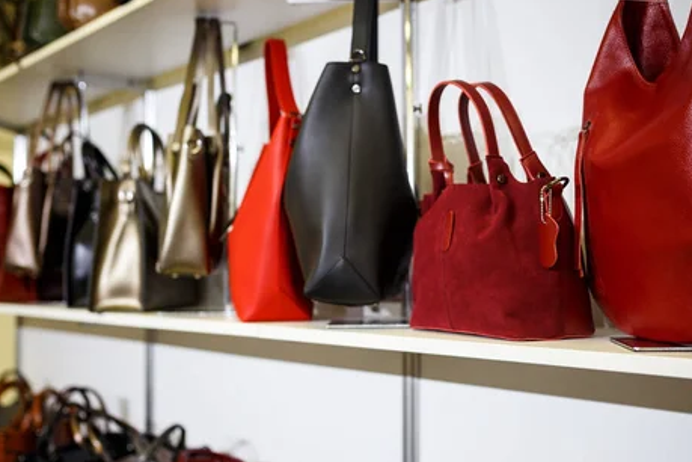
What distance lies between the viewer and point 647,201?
0.86 metres

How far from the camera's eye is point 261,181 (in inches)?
54.3

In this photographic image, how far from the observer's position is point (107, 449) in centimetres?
191

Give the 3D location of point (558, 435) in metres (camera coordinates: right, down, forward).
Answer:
(0.32, 0.31, 1.23)

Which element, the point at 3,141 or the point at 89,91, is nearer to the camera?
the point at 89,91

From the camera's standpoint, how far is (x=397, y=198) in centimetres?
118

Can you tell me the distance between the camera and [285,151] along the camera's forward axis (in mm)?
1358

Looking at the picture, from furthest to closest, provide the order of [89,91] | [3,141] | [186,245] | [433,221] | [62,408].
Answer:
[3,141], [89,91], [62,408], [186,245], [433,221]

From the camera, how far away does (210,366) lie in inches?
79.5

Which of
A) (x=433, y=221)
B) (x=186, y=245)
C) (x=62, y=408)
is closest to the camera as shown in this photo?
(x=433, y=221)

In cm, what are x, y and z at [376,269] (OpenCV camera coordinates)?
(4, 6, 117)

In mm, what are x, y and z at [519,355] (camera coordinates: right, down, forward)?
(198, 142, 926)

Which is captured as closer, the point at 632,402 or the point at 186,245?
the point at 632,402

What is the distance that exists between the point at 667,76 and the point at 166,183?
3.35 ft

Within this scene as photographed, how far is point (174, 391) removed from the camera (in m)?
2.16

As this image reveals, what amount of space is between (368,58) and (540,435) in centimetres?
63

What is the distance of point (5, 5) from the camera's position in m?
2.42

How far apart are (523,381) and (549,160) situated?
350 millimetres

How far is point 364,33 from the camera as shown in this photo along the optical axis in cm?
121

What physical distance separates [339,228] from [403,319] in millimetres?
252

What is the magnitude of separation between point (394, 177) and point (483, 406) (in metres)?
0.43

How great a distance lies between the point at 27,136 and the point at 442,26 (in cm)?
198

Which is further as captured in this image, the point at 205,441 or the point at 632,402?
the point at 205,441
